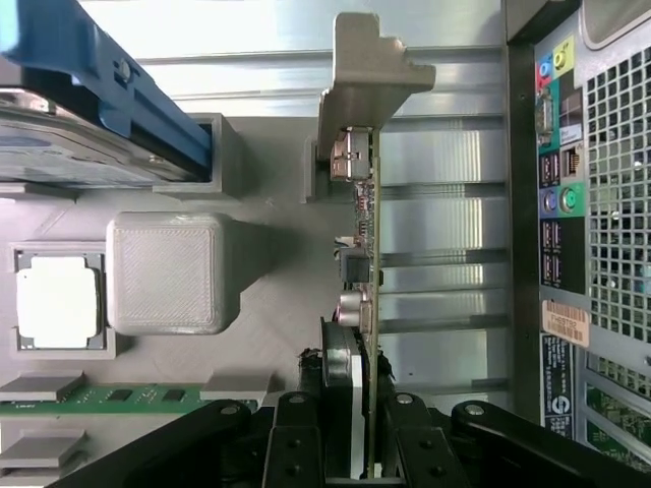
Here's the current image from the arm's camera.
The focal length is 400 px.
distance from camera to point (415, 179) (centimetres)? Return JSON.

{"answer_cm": 23.5}

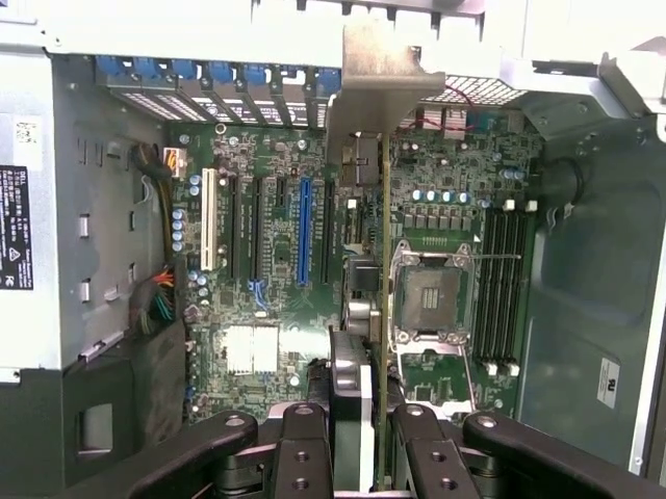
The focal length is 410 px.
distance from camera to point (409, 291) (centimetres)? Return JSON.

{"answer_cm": 36.6}

